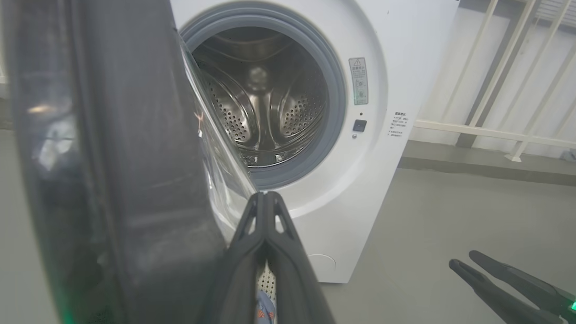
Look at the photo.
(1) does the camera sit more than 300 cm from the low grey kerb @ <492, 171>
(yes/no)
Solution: No
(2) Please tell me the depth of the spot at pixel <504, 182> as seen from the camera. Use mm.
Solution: 1377 mm
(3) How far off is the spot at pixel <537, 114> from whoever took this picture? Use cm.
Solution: 131.9 cm
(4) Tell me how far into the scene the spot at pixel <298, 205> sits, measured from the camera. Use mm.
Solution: 553 mm
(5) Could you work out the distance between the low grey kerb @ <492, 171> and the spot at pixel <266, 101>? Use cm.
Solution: 132.5 cm
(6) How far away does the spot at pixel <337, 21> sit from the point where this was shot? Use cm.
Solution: 38.1 cm
